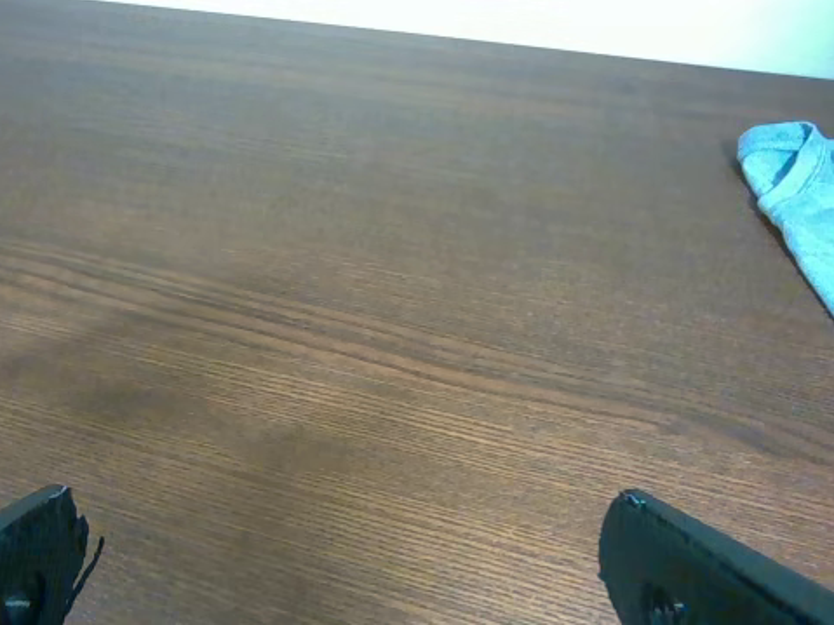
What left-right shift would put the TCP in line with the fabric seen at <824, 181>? 0.318 m to the right.
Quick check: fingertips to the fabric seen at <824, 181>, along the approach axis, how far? ~0.303 m.
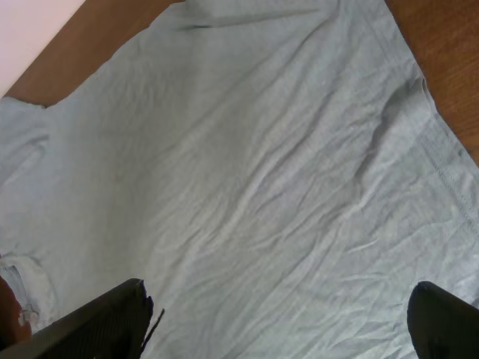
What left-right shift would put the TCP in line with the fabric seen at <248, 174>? 0.035 m to the left.
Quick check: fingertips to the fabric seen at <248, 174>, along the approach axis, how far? ~0.260 m.
